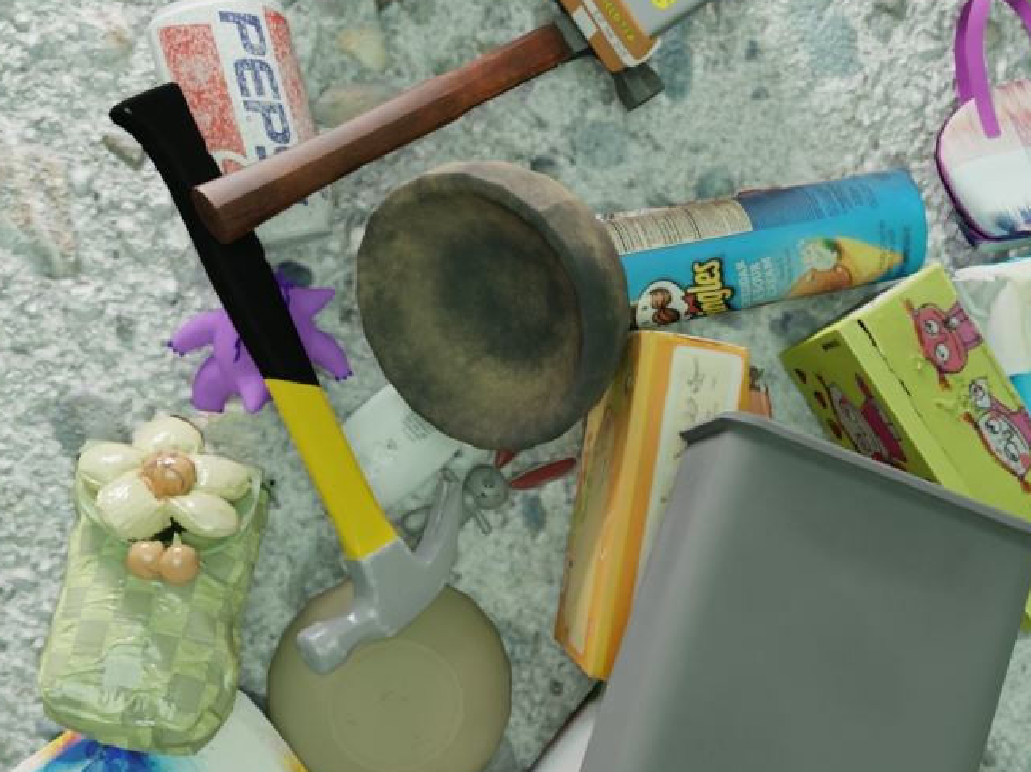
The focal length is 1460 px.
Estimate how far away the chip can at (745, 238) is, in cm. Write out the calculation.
Opposite edges: (623, 271), (927, 223)
Physical size across the view ~ 19.0 cm
Apparent size = sqrt((927 - 623)**2 + (271 - 223)**2) = 308 px
Depth = focal length * physical size / apparent size = 1460 * 19.0 / 308 = 90.1 cm
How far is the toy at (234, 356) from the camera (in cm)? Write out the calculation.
Opposite edges: (173, 351), (333, 290)
Physical size across the view ~ 10.0 cm
Apparent size = sqrt((333 - 173)**2 + (351 - 290)**2) = 171 px
Depth = focal length * physical size / apparent size = 1460 * 10.0 / 171 = 85.4 cm
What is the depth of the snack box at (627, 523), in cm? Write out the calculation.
Opposite edges: (737, 344), (574, 661)
Physical size across the view ~ 21.3 cm
Apparent size = sqrt((737 - 574)**2 + (661 - 344)**2) = 356 px
Depth = focal length * physical size / apparent size = 1460 * 21.3 / 356 = 87.4 cm
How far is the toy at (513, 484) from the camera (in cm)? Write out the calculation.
Opposite edges: (401, 525), (577, 460)
Physical size across the view ~ 11.6 cm
Apparent size = sqrt((577 - 401)**2 + (525 - 460)**2) = 188 px
Depth = focal length * physical size / apparent size = 1460 * 11.6 / 188 = 90.1 cm
